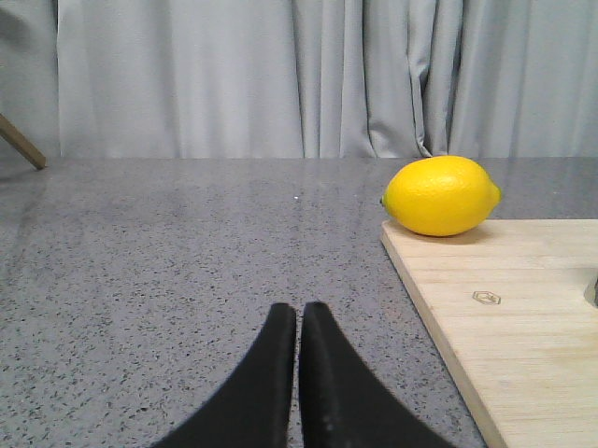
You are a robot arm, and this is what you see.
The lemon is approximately 75 mm in width.
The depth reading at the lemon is 358 mm.
